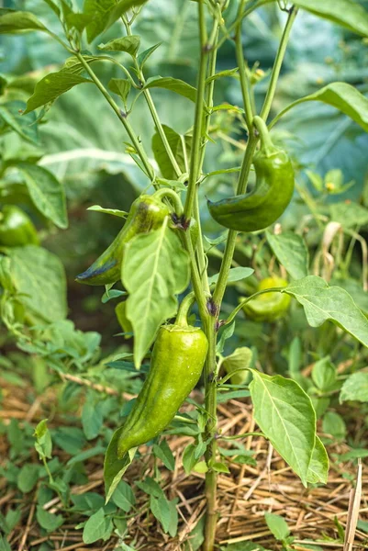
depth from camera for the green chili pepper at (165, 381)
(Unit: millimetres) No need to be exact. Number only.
700
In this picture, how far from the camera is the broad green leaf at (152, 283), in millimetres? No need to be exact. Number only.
609
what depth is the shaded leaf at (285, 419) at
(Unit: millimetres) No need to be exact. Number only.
691
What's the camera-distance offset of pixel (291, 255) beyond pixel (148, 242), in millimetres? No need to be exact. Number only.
304
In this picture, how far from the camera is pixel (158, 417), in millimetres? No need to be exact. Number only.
705
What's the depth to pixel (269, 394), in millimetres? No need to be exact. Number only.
704
